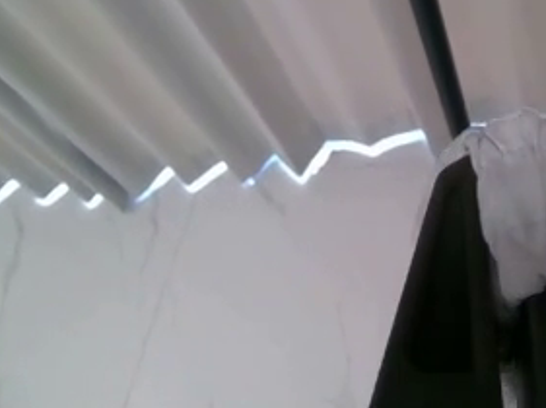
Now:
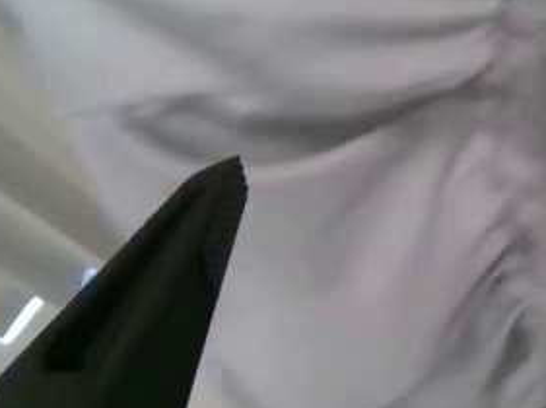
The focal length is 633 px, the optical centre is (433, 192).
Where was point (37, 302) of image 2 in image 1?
[223, 166]
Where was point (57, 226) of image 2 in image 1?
[265, 108]
